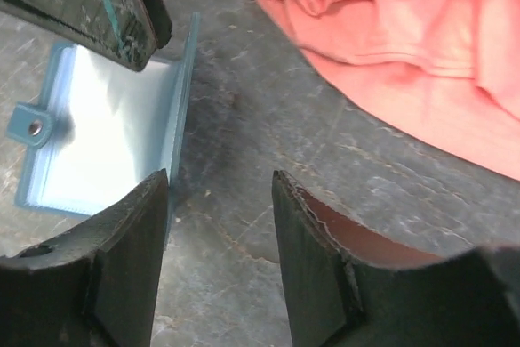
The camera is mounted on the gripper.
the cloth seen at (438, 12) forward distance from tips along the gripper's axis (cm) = 12.9
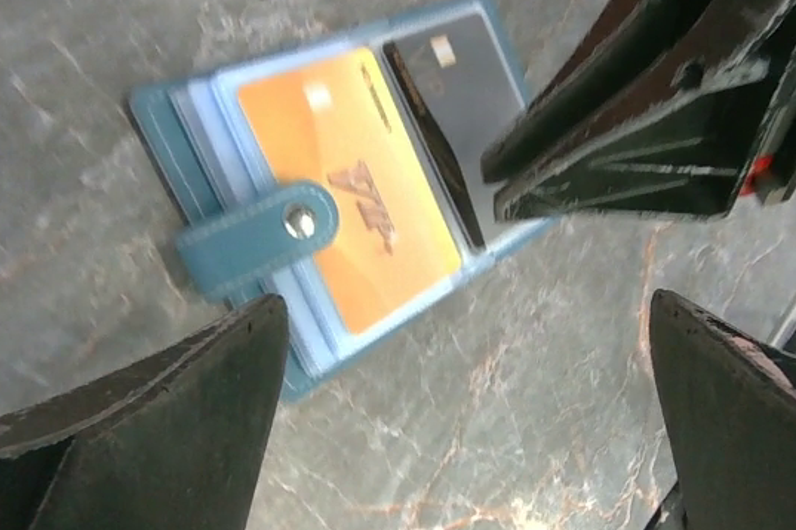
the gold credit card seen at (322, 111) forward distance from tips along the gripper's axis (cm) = 8.1
